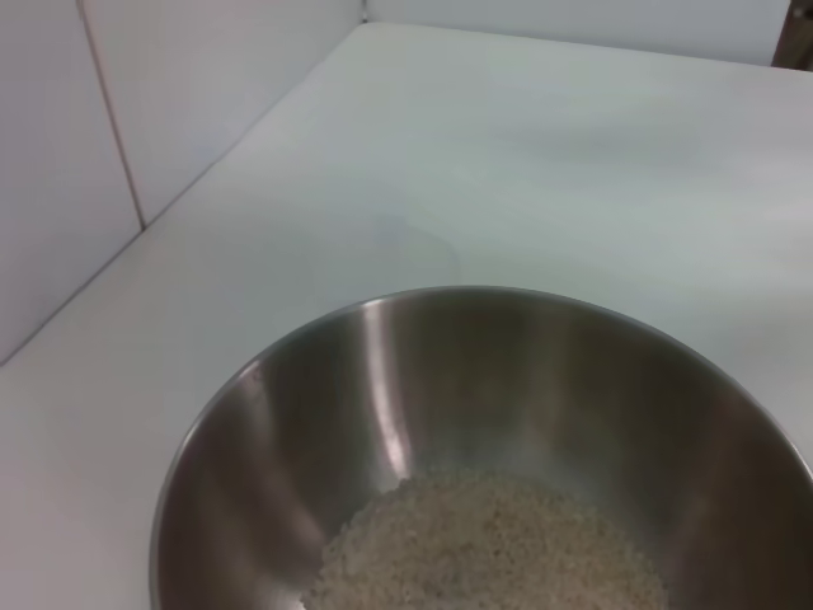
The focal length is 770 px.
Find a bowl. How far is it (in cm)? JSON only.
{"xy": [482, 431], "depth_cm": 37.6}
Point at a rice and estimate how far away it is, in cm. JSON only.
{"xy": [489, 547], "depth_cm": 34.4}
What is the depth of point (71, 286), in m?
0.484
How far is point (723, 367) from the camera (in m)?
0.428
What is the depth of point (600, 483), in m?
0.355
